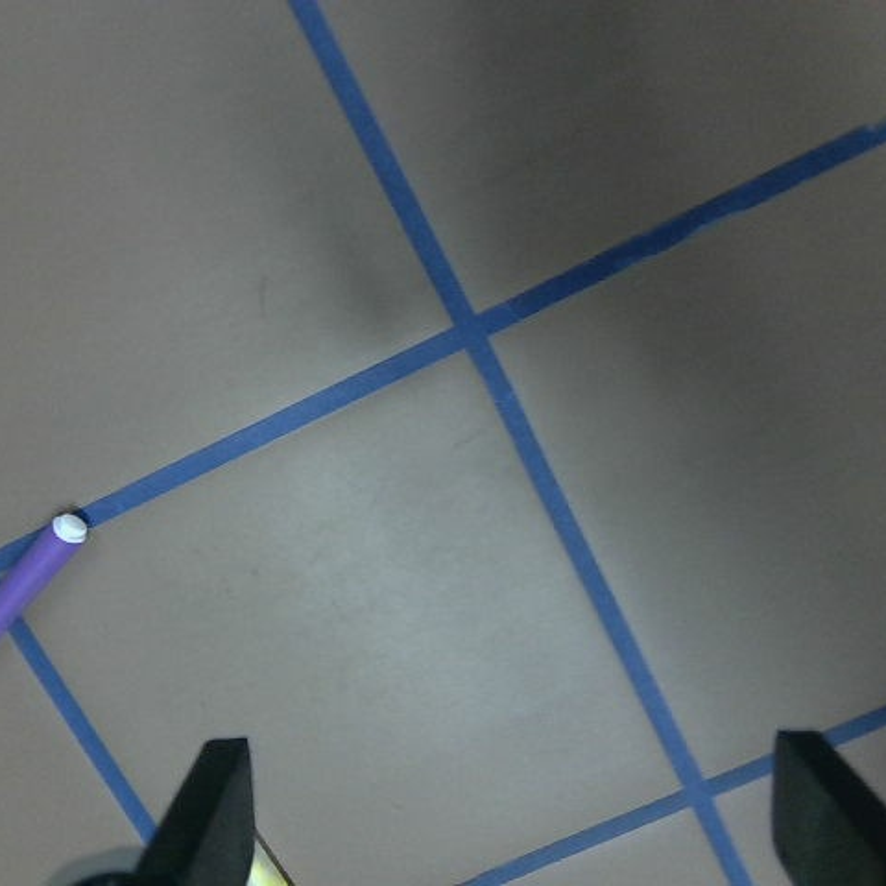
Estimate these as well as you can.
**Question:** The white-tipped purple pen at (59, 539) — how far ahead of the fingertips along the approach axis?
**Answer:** 20.0 cm

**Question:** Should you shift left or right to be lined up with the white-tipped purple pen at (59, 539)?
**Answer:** left

